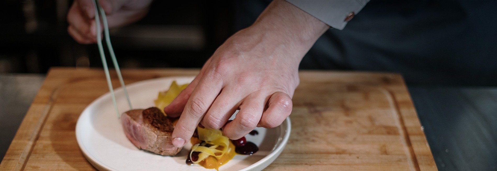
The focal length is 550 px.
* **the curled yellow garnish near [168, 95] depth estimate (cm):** 67.2
